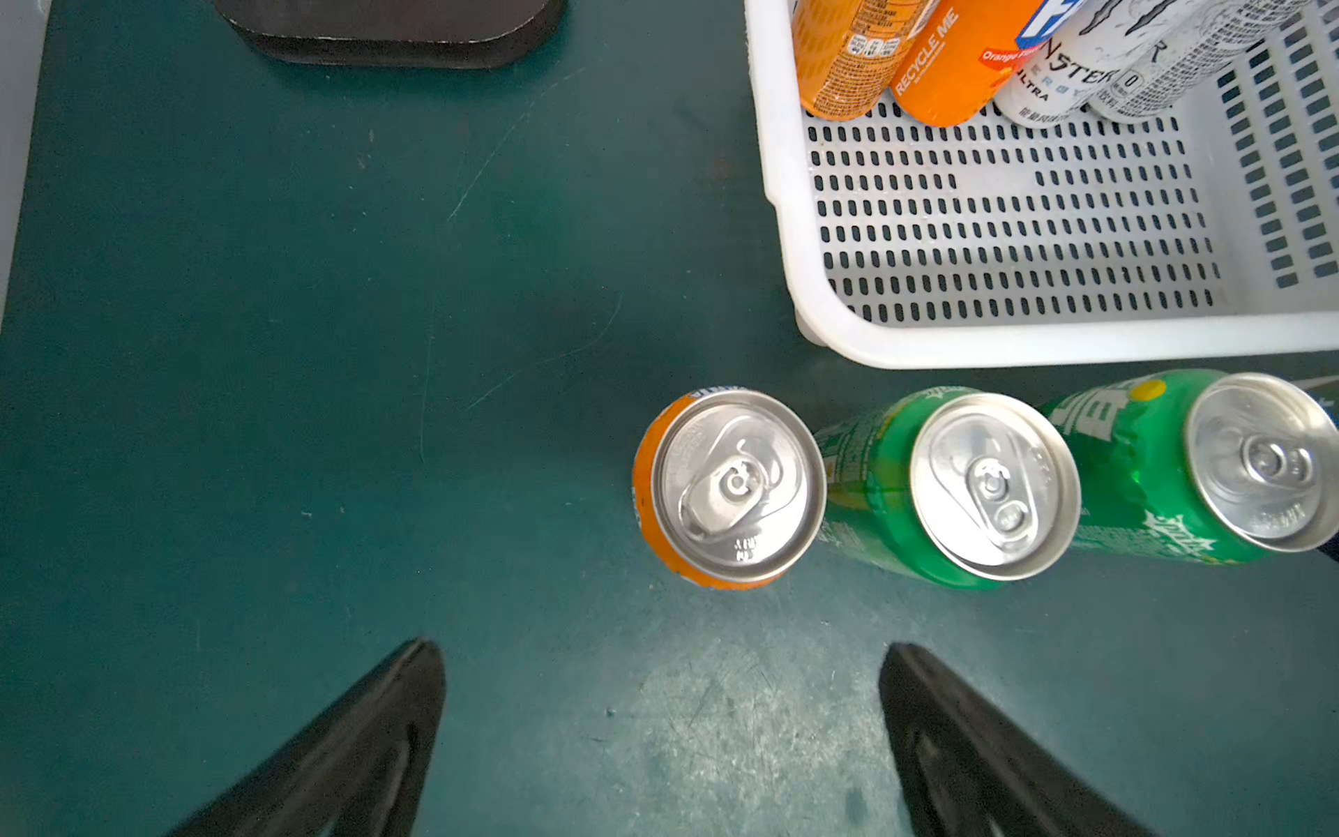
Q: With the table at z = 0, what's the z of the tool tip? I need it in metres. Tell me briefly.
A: The drop is 0.154 meters.
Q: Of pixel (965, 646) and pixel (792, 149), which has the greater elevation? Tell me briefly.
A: Pixel (792, 149) is higher.
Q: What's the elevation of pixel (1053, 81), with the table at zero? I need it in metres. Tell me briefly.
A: Its height is 0.035 meters.
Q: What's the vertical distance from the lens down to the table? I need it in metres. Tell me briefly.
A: The camera is at 0.257 meters.
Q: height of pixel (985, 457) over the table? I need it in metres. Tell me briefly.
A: It's 0.111 meters up.
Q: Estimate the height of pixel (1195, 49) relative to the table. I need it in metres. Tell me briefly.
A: Its height is 0.055 meters.
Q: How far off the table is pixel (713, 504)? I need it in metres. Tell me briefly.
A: Its height is 0.114 meters.
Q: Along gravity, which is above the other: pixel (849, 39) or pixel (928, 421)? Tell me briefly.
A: Pixel (928, 421) is higher.
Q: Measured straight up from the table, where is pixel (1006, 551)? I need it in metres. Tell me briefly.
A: Its height is 0.110 meters.
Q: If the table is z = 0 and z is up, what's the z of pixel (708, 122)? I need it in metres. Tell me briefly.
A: It's 0.000 meters up.
